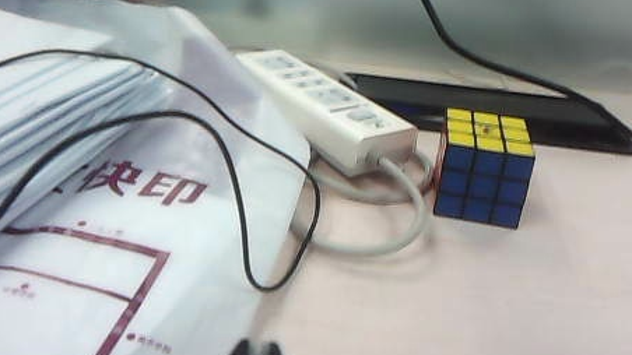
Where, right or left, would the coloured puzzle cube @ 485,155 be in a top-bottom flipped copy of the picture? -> Right
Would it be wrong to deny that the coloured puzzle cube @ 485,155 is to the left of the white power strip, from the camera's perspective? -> No
